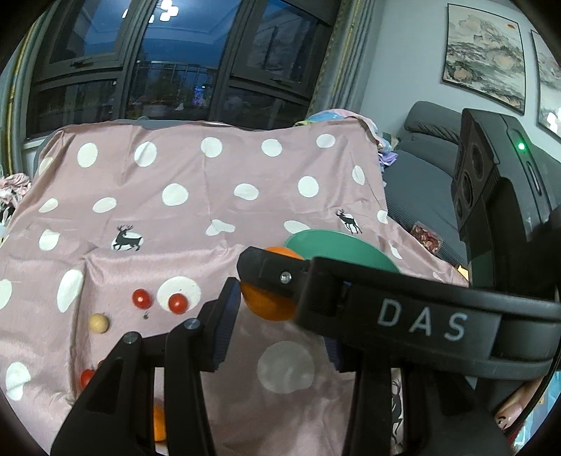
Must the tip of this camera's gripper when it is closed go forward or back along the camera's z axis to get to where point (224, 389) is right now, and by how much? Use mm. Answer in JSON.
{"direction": "forward", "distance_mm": 48}

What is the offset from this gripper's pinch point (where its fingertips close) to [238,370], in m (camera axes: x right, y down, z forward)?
(-0.049, 0.125, 0.074)

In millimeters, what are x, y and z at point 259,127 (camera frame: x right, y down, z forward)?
(-158, -759, 1470)

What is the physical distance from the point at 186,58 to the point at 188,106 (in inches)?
12.38

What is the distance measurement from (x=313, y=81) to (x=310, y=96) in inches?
4.70

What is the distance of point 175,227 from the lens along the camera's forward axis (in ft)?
1.34

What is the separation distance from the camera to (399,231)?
2.230ft

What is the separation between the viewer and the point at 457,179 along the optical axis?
0.323ft

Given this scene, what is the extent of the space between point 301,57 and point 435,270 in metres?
1.53

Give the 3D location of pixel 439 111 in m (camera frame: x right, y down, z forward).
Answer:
(0.829, -0.623, 0.772)

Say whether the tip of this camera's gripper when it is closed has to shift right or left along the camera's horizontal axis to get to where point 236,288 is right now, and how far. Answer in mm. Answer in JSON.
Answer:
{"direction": "left", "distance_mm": 23}

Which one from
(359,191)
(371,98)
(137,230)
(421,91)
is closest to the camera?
(137,230)

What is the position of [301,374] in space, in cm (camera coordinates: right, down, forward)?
(2.2, 15.8, 19.7)

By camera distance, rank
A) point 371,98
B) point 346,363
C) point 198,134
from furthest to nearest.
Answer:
point 371,98
point 198,134
point 346,363

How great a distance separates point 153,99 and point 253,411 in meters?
1.36

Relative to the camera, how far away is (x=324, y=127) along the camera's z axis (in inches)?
28.02

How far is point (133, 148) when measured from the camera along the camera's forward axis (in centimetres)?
45.4

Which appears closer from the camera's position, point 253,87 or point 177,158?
point 177,158

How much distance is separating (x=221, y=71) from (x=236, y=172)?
2.709 feet

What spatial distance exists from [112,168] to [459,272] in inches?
42.89

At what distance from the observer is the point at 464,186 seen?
91 millimetres

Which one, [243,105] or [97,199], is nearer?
[97,199]

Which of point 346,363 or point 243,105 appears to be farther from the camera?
point 243,105

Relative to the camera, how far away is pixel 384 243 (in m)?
0.58

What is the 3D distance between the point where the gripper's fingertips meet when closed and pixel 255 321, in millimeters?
163

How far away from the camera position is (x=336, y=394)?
18.4cm

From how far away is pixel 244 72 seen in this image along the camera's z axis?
1007mm
